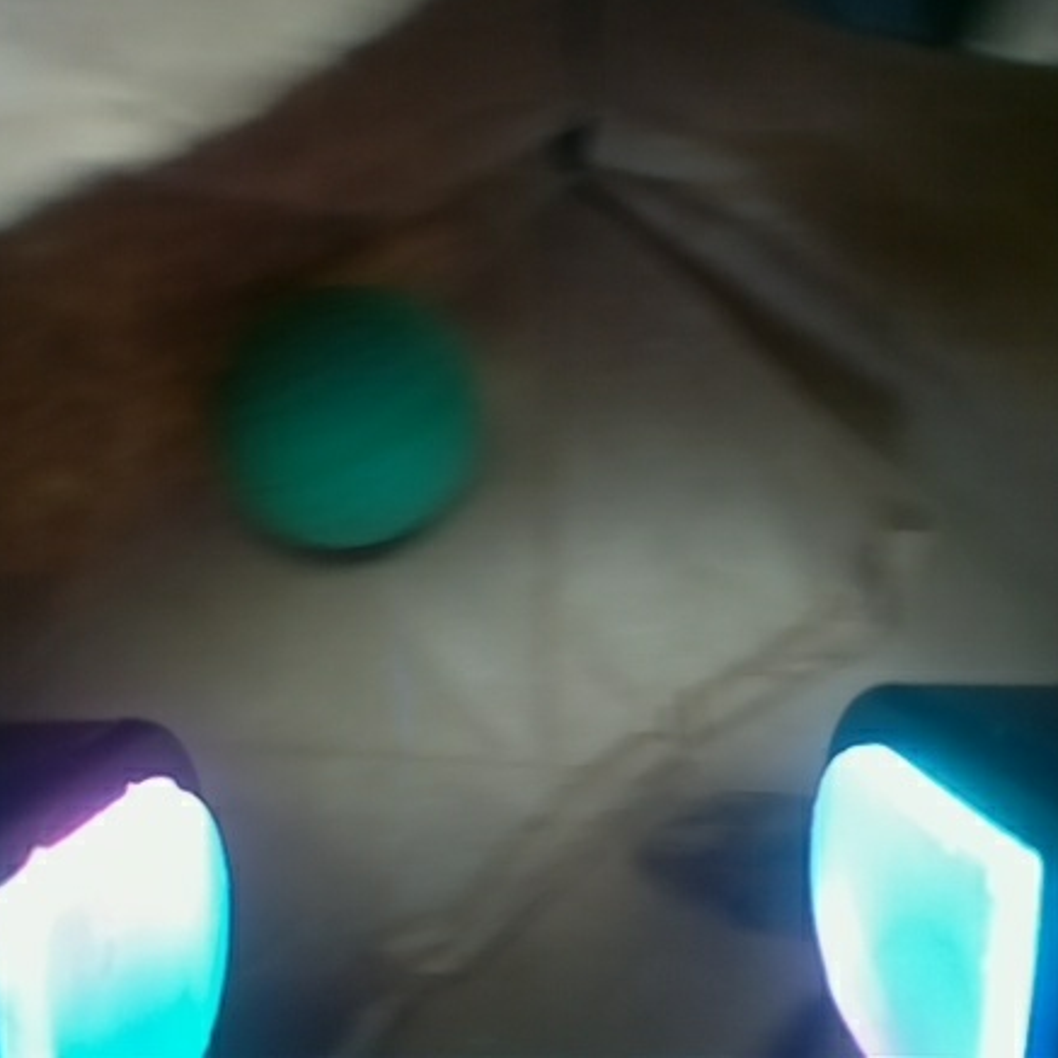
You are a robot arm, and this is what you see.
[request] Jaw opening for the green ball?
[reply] 4.5 cm
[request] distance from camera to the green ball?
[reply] 13.2 cm
